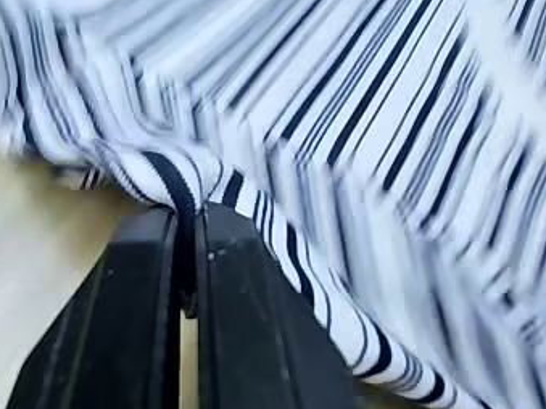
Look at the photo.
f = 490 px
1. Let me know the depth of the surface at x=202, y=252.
approx. 7.5 centimeters
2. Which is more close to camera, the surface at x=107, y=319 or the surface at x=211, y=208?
the surface at x=107, y=319
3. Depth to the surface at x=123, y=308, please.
approx. 6.3 centimeters
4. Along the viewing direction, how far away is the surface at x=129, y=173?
approx. 11.1 centimeters
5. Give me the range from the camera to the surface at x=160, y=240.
approx. 7.4 centimeters
